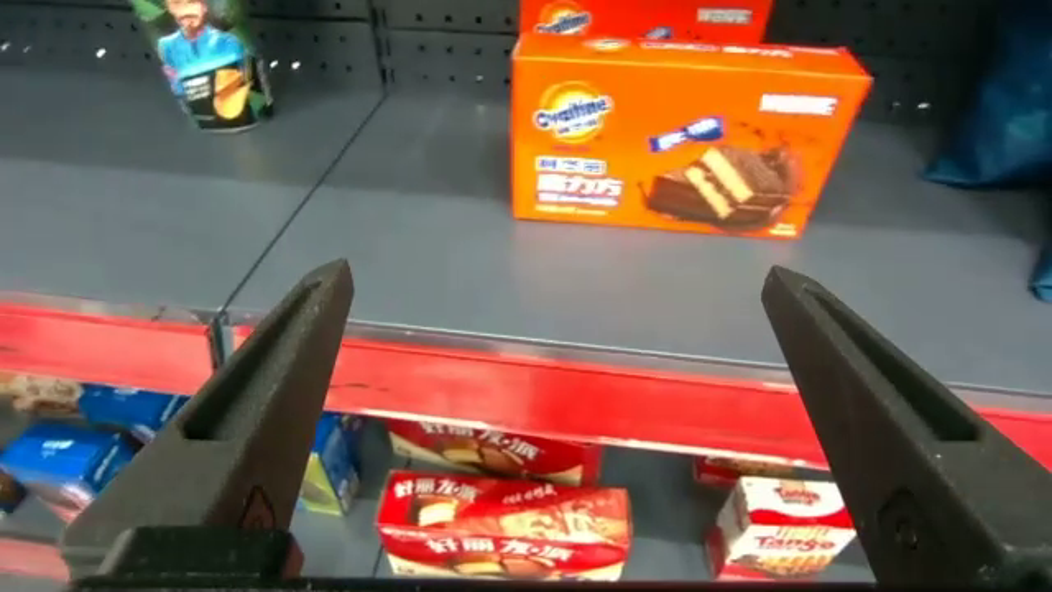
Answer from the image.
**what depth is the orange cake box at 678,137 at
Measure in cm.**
28.4 cm.

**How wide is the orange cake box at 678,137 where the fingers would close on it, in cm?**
10.3 cm.

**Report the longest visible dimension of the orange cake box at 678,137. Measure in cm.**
17.0 cm.

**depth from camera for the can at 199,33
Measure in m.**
0.369 m.

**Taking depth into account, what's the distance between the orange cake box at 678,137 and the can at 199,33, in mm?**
327 mm.

